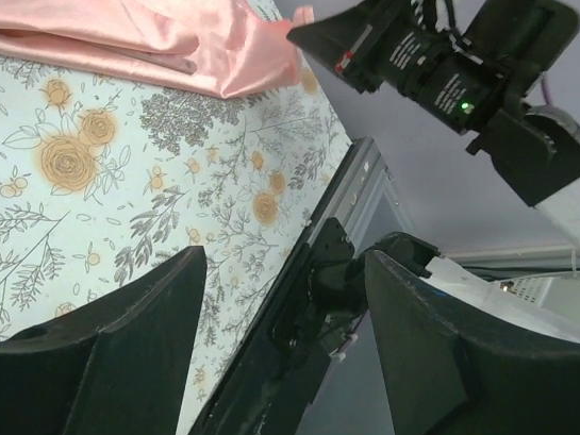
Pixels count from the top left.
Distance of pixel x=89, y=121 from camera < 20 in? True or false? true
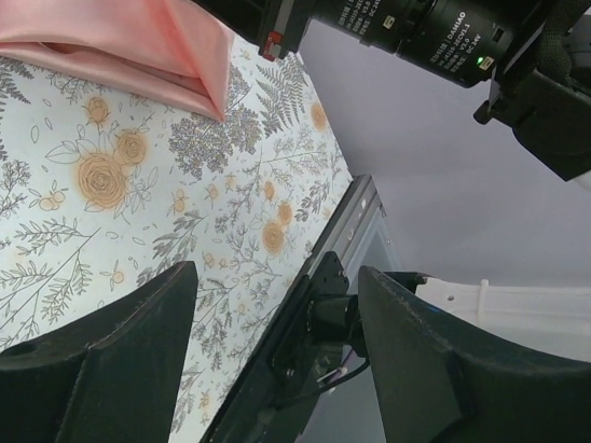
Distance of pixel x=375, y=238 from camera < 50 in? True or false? true
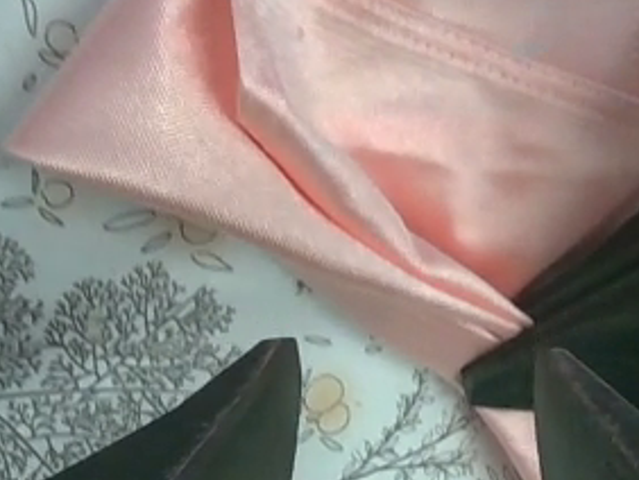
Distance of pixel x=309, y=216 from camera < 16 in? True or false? true
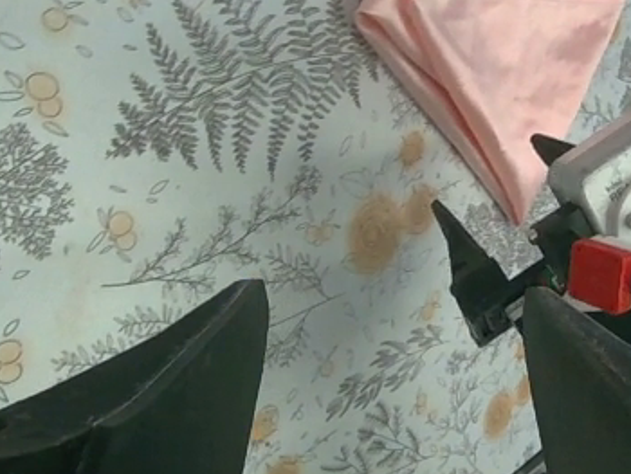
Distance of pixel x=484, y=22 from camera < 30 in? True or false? true
